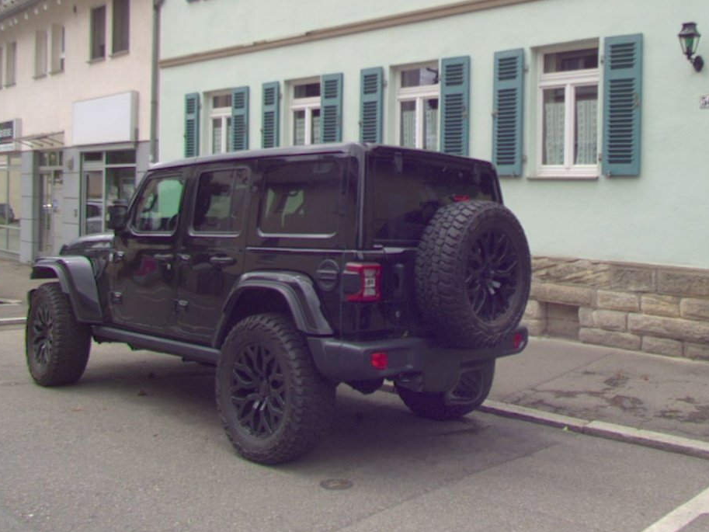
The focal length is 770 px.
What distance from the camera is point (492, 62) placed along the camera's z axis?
8.70 m

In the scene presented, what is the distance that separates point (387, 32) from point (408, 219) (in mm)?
5839

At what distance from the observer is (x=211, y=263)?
520 cm

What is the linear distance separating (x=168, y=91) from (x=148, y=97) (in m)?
0.81

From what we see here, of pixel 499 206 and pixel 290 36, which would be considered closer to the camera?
pixel 499 206

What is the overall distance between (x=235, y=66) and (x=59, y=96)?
738cm

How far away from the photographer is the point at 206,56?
12.8 meters

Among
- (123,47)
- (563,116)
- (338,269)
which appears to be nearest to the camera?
(338,269)

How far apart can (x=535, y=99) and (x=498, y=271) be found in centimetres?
432

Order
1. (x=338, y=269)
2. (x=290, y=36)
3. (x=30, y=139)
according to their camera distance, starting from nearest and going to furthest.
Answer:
(x=338, y=269), (x=290, y=36), (x=30, y=139)

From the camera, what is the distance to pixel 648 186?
7.47 m

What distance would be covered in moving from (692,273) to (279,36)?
6982mm

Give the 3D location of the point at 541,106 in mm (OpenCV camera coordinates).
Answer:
(2088, -1727, 8408)

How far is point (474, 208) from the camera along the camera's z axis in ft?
14.5

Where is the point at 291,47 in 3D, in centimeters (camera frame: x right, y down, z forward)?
(-93, -313, 1126)

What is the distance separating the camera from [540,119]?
8.40 metres

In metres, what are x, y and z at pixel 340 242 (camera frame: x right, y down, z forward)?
(-0.08, -0.13, 4.44)

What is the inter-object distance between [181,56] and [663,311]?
936 centimetres

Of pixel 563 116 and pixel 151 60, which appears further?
pixel 151 60

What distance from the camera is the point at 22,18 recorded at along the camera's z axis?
18746 millimetres

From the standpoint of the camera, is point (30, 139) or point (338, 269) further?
point (30, 139)

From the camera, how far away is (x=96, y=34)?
1656 cm

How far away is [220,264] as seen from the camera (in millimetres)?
5115
